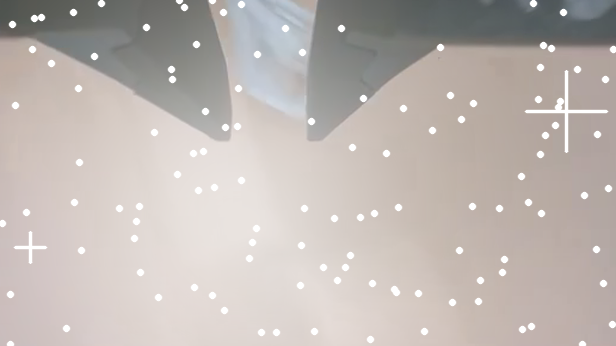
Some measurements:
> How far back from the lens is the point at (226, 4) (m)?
Approximately 0.197 metres.
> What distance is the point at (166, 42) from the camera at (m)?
Approximately 0.068 metres.
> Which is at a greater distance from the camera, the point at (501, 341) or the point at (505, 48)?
The point at (505, 48).
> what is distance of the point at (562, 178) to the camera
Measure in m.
Approximately 0.149 metres.
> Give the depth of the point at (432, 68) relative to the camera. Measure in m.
Approximately 0.169 metres.
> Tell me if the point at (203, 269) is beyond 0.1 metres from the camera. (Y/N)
Y.
